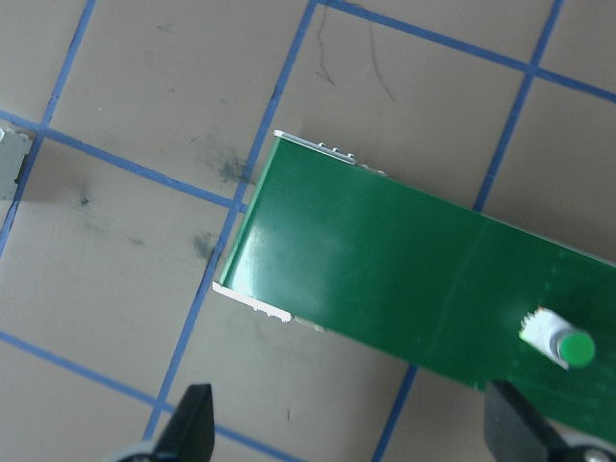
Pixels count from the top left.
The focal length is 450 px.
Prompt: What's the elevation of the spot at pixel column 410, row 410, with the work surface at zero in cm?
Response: 0.0 cm

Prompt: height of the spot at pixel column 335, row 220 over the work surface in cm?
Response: 7.1 cm

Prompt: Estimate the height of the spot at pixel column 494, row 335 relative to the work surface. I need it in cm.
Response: 7.4 cm

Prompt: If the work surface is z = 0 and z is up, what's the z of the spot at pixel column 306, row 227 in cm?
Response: 7.1 cm

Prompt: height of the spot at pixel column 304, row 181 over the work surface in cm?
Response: 7.1 cm

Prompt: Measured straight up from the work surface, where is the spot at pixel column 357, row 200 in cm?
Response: 7.2 cm

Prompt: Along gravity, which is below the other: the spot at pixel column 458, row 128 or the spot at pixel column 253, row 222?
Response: the spot at pixel column 458, row 128

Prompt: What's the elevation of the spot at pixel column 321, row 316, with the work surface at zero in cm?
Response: 7.2 cm

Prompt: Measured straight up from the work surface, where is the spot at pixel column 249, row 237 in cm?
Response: 7.0 cm

